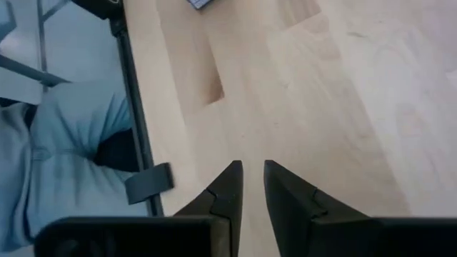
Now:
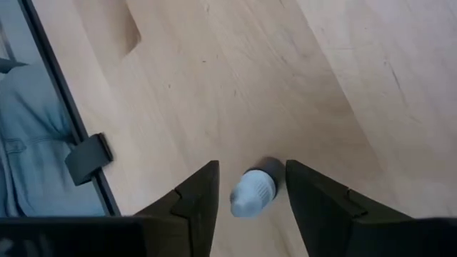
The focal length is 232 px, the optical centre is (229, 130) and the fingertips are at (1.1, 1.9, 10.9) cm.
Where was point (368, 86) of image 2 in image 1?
[410, 165]
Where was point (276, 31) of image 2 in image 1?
[341, 114]
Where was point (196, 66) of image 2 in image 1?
[269, 126]
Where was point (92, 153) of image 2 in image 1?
[154, 179]
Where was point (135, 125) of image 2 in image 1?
[202, 162]
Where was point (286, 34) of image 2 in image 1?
[349, 118]
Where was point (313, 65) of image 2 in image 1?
[367, 144]
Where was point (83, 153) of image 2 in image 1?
[145, 178]
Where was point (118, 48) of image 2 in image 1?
[200, 98]
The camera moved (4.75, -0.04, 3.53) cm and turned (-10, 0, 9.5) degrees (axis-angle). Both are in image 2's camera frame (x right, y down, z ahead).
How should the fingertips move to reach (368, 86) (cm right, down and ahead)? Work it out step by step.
Same point in image 1: (410, 165)
Lens distortion: small
With the camera's turn undone = (410, 165) rotated by (10, 0, -9.5) degrees = (410, 94)
Shift in x = 410 − 368 = 42 px
Pixels from centre = 410 − 229 = 181 px
Depth = (focal length × move right − pixels from centre × move ahead) ÷ shift = (232 × 4.75 − 181 × 3.53) ÷ 42 = (1102 − 638.93) ÷ 42 = 463.07 ÷ 42 = 11.0 cm
Right of the camera = (x − centre x) × depth ÷ focal length = (368 − 229) × 11.0 ÷ 232 = 6.6 cm
Down from the camera = (y − centre y) × depth ÷ focal length = (86 − 130) × 11.0 ÷ 232 = -2.1 cm
From the fingertips = (right, down, depth) − fingertips = (6.6, -2.1, 11.0) − (1.1, 1.9, 10.9) = (5.5, -4.0, 0.1) cm
Would closing now pinch that exact spot? no
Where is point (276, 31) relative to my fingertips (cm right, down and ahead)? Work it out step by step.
Same point in image 1: (341, 114)
Lens distortion: small
With the camera's turn undone = (341, 114) rotated by (10, 0, -9.5) degrees = (337, 53)
Shift in x = 337 − 276 = 61 px
Pixels from centre = 337 − 229 = 108 px
Depth = (focal length × move right − pixels from centre × move ahead) ÷ shift = (232 × 4.75 − 108 × 3.53) ÷ 61 = (1102 − 381.24) ÷ 61 = 720.76 ÷ 61 = 11.8 cm
Right of the camera = (x − centre x) × depth ÷ focal length = (276 − 229) × 11.8 ÷ 232 = 2.4 cm
Down from the camera = (y − centre y) × depth ÷ focal length = (31 − 130) × 11.8 ÷ 232 = -5.0 cm
From the fingertips = (right, down, depth) − fingertips = (2.4, -5.0, 11.8) − (1.1, 1.9, 10.9) = (1.3, -6.9, 0.9) cm
Would closing now pinch that exact spot? no
